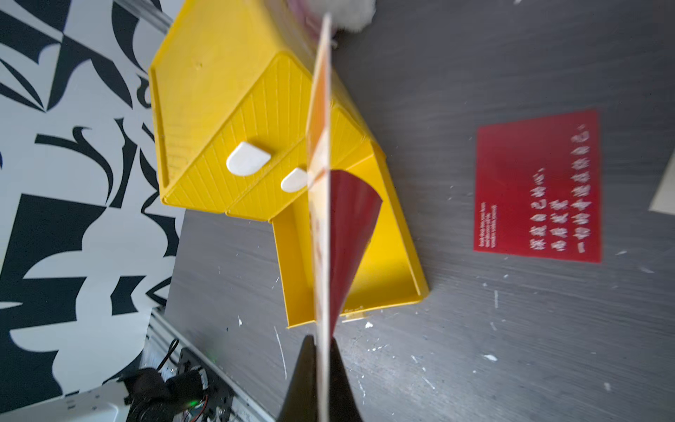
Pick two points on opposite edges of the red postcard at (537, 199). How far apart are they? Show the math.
Real span ≈ 13.7 cm
Endpoints: (537, 119), (537, 257)
Span in the image = 257 − 119 = 138 px
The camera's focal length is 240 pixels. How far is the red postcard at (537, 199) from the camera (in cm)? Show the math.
Distance = focal length × real span / span in the image = 240 × 13.7 / 138 = 23.8 cm
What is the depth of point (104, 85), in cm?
56.0
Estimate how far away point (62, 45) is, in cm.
50.1
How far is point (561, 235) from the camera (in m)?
0.229
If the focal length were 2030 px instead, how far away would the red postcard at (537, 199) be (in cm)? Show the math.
Distance = focal length × real span / span in the image = 2030 × 13.7 / 138 = 201.5 cm
